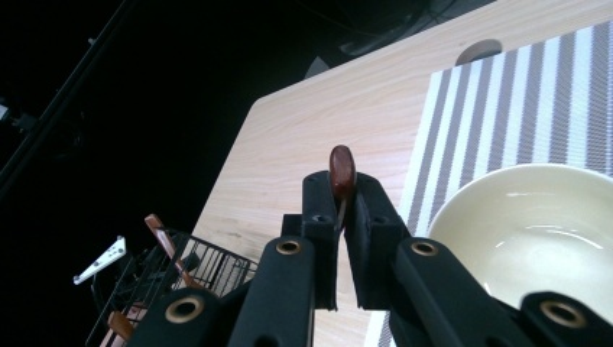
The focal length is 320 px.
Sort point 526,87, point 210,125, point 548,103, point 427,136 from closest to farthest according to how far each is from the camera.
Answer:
point 548,103, point 526,87, point 427,136, point 210,125

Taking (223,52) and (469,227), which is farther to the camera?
(223,52)

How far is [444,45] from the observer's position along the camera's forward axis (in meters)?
0.403

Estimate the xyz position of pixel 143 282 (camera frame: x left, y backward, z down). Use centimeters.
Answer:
(25.5, -49.1, 17.2)

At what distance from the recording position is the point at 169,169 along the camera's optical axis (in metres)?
1.223

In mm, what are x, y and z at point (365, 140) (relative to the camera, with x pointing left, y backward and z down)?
(-80, -425, -44)

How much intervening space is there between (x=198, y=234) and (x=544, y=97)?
0.615m

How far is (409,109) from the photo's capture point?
393mm

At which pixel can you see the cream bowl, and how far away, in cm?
(537, 233), 21.8 cm

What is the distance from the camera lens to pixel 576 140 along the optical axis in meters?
0.245

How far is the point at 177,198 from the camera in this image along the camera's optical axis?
124.1 centimetres

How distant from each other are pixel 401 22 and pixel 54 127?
1559 millimetres

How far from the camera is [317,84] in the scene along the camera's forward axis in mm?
601

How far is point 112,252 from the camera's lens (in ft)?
1.583

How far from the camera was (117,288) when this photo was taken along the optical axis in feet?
1.517

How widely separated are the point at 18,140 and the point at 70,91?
20.5 cm

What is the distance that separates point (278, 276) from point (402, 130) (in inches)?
13.93

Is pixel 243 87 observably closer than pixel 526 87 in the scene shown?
No
